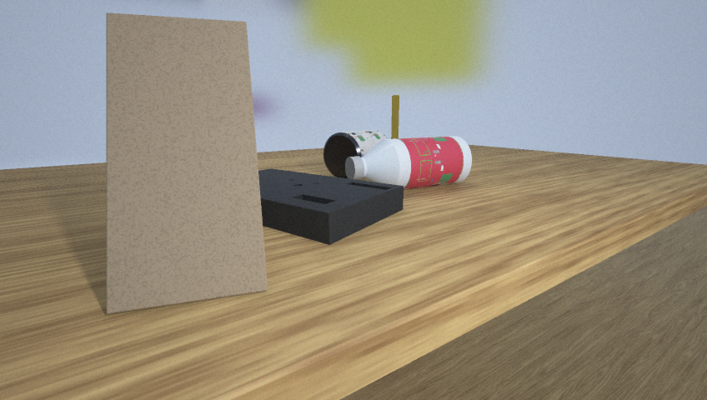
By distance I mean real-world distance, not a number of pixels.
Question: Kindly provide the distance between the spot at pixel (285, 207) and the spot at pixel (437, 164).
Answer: about 231 mm

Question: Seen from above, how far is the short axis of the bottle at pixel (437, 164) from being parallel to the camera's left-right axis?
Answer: about 64 deg

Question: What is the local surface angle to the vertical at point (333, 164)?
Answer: about 0 deg

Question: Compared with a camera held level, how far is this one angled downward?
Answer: about 14 deg

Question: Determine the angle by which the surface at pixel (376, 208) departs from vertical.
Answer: about 0 deg

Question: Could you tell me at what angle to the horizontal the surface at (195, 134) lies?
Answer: about 65 deg

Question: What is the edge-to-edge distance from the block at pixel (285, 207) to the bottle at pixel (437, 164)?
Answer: about 15 mm

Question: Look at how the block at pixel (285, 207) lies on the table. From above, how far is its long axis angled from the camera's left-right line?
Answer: about 36 deg

